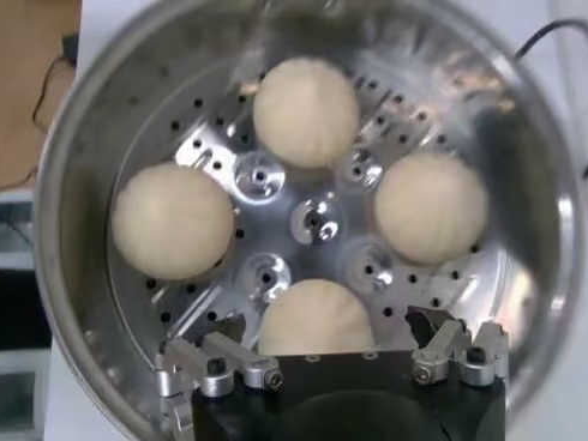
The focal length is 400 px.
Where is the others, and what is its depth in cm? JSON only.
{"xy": [305, 110], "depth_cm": 25.5}
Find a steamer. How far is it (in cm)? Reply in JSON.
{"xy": [82, 138], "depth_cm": 22.9}
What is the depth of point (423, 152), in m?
0.298
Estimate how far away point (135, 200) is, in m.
0.235
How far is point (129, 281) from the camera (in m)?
0.262
